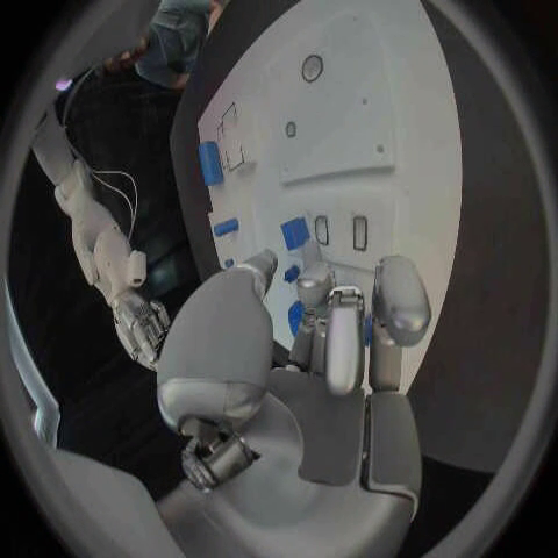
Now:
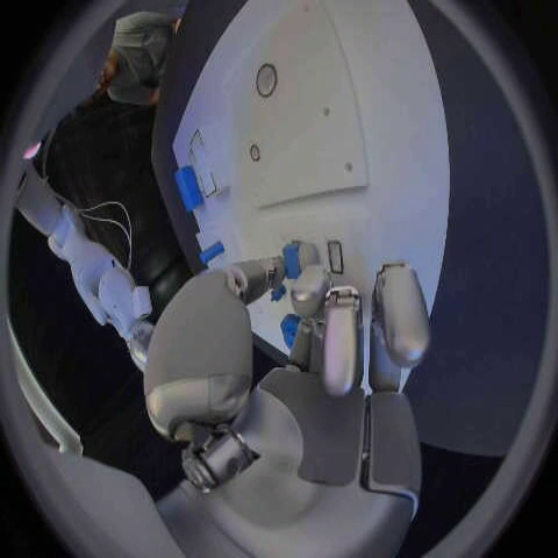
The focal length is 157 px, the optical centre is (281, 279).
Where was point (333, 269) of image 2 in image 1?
[355, 245]
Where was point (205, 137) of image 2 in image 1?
[240, 111]
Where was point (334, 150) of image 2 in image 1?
[368, 133]
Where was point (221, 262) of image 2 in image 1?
[233, 239]
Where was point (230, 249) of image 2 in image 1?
[246, 227]
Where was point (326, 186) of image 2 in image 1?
[357, 164]
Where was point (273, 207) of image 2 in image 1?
[301, 183]
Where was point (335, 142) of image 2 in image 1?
[369, 127]
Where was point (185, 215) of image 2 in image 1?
[199, 195]
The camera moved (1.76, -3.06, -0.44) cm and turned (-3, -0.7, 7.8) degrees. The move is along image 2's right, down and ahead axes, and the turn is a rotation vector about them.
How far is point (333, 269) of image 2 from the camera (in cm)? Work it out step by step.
Same point in image 1: (355, 245)
Lens distortion: too large to triangulate
Depth ≈ 12.4 cm
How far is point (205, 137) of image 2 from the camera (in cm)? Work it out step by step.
Same point in image 1: (240, 111)
Lens distortion: too large to triangulate
Depth ≈ 13.9 cm
